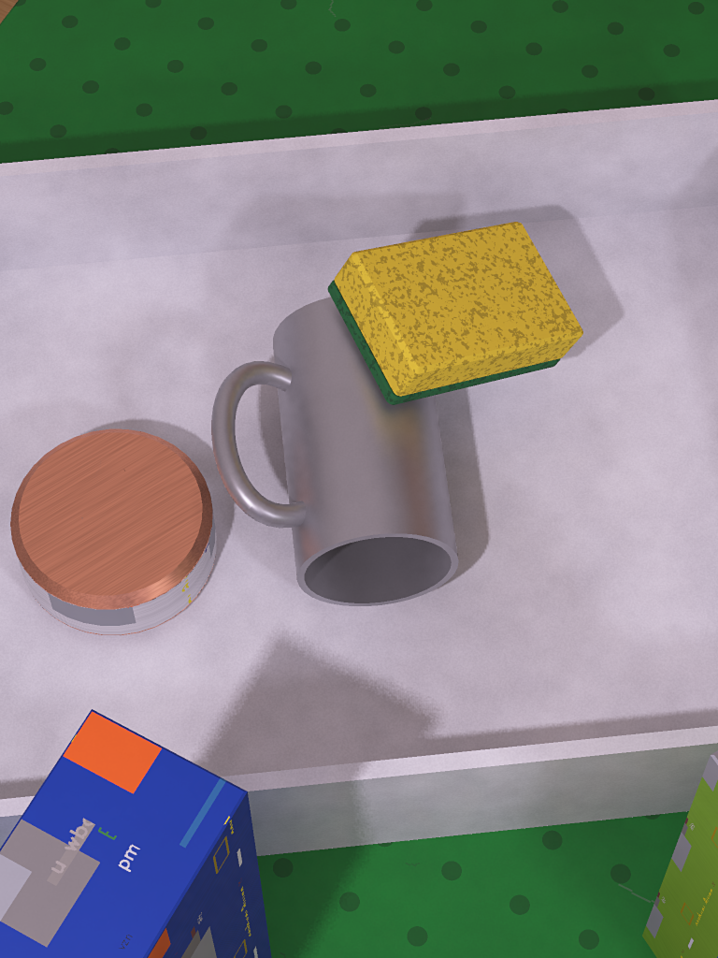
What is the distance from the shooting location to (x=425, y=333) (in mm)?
887

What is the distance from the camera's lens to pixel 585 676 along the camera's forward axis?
910 mm

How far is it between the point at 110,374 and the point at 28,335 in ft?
0.145

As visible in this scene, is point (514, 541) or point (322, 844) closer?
point (322, 844)

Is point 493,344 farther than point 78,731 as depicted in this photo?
Yes

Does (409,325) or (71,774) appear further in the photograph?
(409,325)

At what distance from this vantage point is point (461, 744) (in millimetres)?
896

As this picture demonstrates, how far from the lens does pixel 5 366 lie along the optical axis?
98.4 centimetres

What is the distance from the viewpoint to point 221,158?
95.1 centimetres

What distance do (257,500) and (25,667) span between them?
0.126 metres

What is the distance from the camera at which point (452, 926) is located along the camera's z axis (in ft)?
2.831

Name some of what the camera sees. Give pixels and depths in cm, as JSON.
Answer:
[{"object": "can", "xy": [114, 531], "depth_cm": 90.5}]

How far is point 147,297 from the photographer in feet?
3.285

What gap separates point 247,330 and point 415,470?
0.471 ft

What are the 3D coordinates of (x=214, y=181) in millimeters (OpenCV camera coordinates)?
(-64, -132, 966)

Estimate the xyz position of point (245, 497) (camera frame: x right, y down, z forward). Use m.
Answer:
(-0.046, 0.007, 0.879)

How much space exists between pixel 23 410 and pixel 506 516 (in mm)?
221

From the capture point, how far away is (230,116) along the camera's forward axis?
3.459ft
